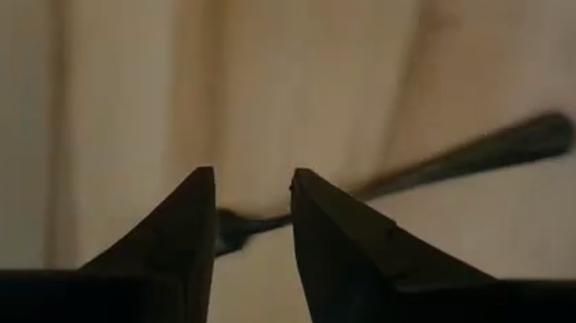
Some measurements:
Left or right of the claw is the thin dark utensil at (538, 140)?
right

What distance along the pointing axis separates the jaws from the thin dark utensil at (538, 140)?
about 7.0 cm

